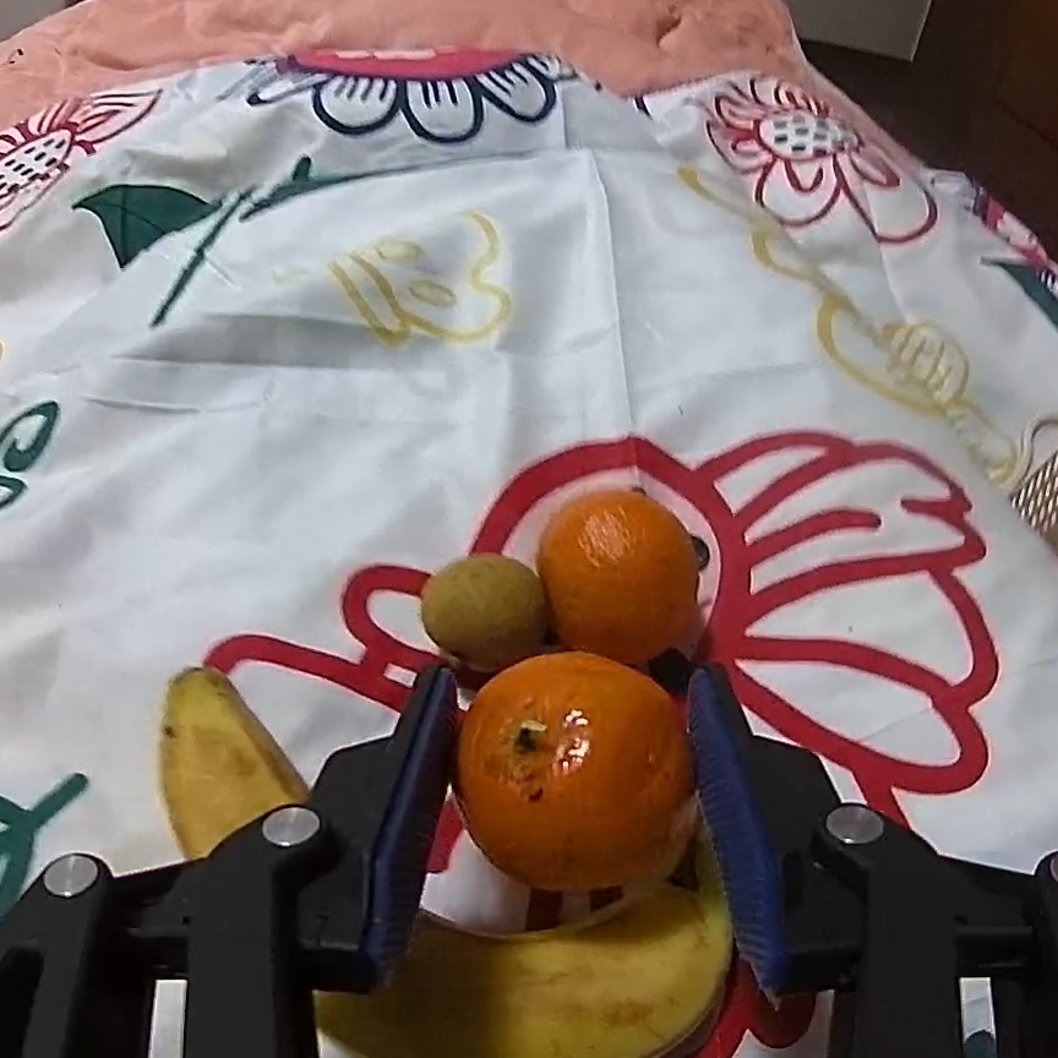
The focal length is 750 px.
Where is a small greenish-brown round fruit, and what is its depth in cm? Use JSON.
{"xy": [484, 607], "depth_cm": 15.8}
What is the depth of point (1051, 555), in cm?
19.2
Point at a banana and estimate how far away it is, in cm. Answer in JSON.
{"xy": [527, 1005], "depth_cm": 9.8}
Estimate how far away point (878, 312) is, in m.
0.398
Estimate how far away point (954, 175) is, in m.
0.613
